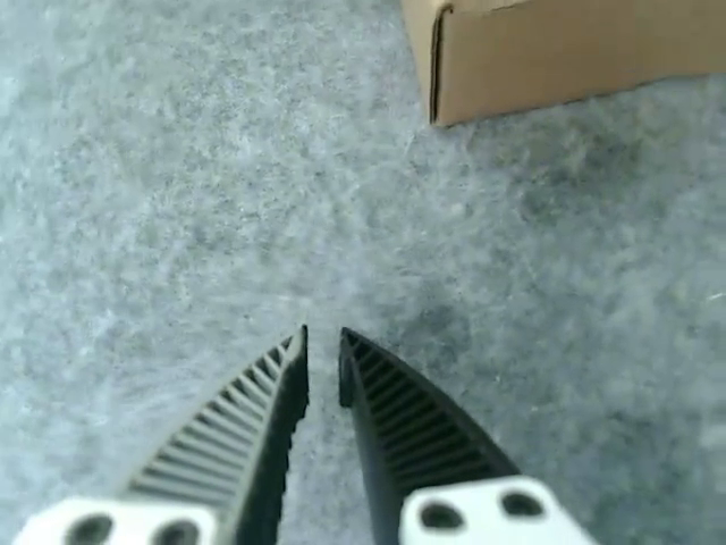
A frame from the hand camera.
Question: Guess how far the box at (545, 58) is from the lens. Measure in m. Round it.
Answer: ~0.13 m.

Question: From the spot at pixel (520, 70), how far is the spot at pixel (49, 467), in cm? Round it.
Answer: ~17 cm.

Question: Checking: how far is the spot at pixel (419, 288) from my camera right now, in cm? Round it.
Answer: ~15 cm.

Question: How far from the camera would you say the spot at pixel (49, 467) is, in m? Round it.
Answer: ~0.15 m.

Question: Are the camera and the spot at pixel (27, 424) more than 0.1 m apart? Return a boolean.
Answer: True

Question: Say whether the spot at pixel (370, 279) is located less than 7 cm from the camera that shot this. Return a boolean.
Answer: False

